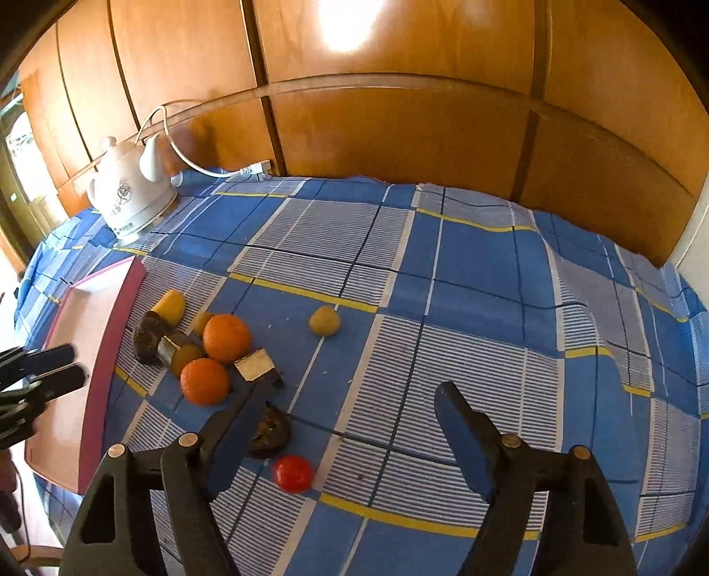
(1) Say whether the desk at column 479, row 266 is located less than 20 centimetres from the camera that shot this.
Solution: nope
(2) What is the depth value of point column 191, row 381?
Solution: 17.1 centimetres
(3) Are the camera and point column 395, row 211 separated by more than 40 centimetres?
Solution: nope
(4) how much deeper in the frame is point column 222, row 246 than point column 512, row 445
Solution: 24.6 centimetres
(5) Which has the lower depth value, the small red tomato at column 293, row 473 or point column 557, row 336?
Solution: the small red tomato at column 293, row 473
